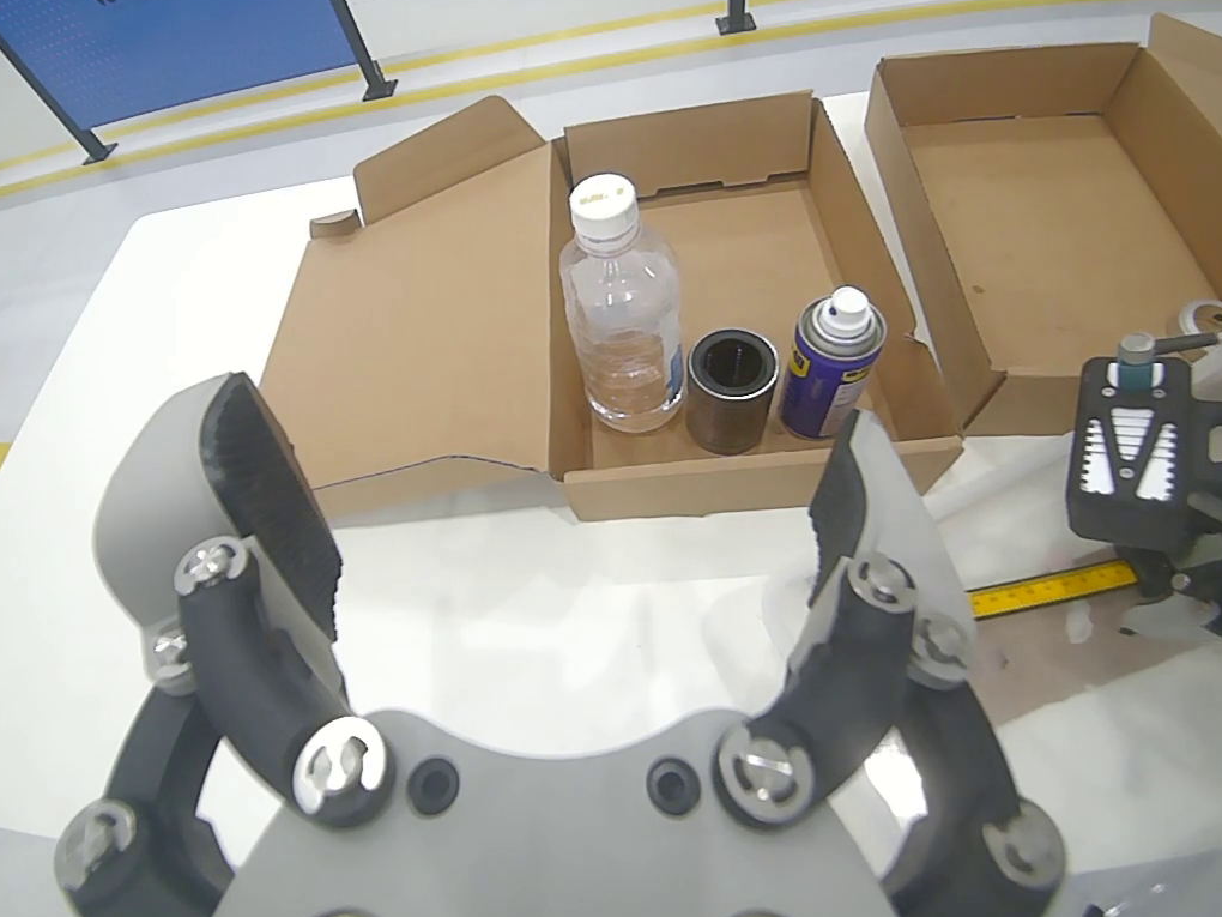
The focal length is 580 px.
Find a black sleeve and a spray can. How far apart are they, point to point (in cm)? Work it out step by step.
Black sleeve: pixel (733, 372), depth ≈ 34.0 cm
Spray can: pixel (829, 363), depth ≈ 29.5 cm
Difference across the image ≈ 3.6 cm
Depth difference = 34.0 − 29.5 = 4.5 cm
Straight-line distance = √(difference across the image² + depth difference²) = √(3.6² + 4.5²) = 5.8 cm
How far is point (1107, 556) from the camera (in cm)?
29.6
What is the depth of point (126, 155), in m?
2.57
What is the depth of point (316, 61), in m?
2.37
